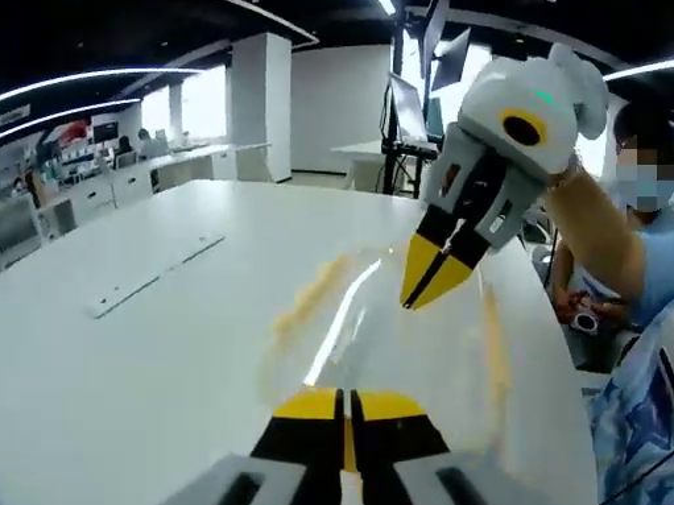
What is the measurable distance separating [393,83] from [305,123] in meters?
4.48

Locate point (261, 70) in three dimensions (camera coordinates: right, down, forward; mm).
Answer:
(-1171, -2808, 3521)

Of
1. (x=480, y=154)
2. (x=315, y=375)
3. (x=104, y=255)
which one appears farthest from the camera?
(x=104, y=255)

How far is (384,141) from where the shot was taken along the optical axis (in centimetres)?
92.3

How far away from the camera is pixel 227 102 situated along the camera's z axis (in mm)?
4476

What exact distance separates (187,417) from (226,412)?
3.5 cm

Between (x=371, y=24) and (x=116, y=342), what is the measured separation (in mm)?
5017

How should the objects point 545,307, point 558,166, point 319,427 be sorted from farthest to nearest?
point 545,307, point 558,166, point 319,427

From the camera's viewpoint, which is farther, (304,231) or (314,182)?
(314,182)

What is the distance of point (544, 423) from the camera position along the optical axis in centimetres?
15.6

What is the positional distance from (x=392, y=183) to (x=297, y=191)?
1.295 feet

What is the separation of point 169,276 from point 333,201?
47.1 cm

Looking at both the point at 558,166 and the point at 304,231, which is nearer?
the point at 558,166

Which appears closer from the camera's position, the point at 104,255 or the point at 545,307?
the point at 545,307

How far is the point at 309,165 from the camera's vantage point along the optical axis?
5087mm

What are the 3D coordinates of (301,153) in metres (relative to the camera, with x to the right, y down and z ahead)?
(-0.678, -1.873, 5.026)

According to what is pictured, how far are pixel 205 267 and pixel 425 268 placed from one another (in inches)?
13.74

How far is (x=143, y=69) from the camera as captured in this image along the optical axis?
3.38m

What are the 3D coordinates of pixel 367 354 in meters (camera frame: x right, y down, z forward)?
(0.029, 0.098, 0.255)

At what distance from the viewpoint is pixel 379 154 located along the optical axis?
2.04 meters

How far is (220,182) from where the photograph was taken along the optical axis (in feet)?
3.25

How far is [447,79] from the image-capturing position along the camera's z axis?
51.86 inches

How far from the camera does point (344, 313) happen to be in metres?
0.31
